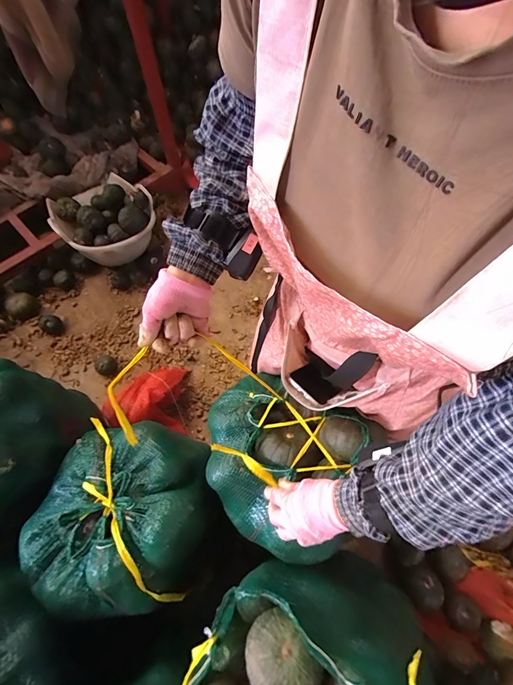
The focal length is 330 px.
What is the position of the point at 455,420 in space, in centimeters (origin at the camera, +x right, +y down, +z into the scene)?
(15.1, 5.9, 25.3)

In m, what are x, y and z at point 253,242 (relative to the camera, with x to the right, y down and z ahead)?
(-0.003, -0.119, 0.398)

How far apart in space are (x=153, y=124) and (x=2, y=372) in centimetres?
141.4

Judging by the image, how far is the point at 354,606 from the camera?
0.560 m

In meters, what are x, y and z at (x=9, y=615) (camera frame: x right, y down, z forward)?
(-0.375, 0.415, 0.507)

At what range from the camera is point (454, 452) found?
0.257 m

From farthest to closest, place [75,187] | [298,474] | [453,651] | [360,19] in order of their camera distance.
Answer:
[75,187]
[453,651]
[298,474]
[360,19]

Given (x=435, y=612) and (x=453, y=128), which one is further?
(x=435, y=612)

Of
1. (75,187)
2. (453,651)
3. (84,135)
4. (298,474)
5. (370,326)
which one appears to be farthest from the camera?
(84,135)

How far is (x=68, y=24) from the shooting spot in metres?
1.299

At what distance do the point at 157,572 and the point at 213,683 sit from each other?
0.166 meters

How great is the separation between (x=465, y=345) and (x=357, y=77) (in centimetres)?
15.0

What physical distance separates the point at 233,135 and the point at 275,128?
0.507 feet

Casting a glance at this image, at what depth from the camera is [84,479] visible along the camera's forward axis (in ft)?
1.922

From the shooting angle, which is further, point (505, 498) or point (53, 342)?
point (53, 342)

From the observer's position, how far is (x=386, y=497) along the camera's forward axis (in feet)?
1.123

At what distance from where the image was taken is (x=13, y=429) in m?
0.606

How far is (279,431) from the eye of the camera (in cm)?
59.1

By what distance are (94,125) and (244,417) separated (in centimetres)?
177.6

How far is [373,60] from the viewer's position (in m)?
0.162

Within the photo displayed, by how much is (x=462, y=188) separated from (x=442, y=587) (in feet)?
3.691

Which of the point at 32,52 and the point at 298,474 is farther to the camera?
the point at 32,52

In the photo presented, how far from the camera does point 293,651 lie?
46.0cm
